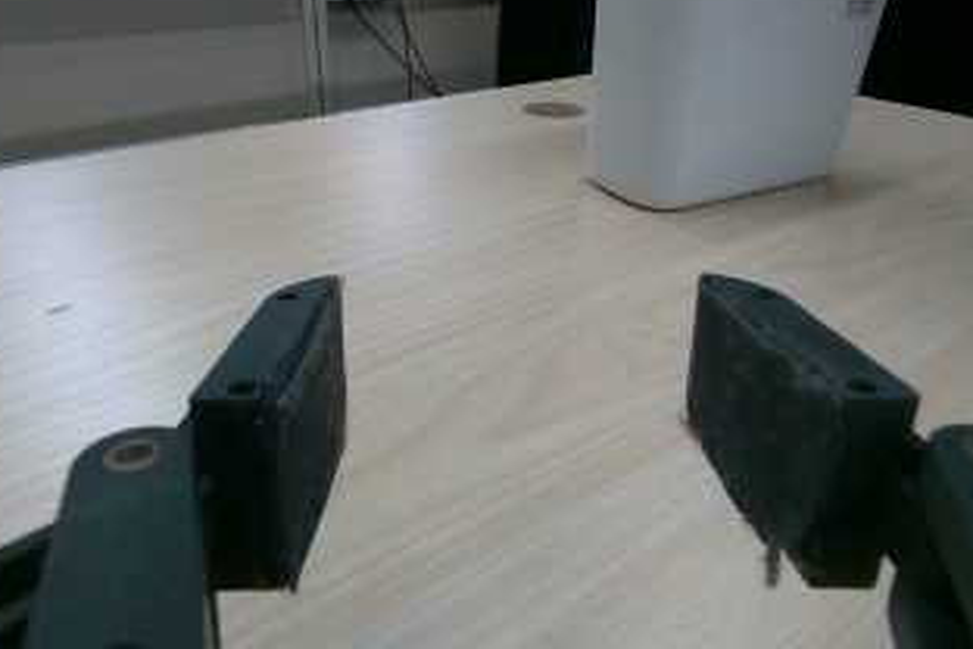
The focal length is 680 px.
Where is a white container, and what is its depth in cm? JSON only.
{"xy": [734, 42], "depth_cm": 30.8}
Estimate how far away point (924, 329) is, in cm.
25.3
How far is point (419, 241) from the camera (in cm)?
31.0
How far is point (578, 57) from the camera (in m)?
1.442
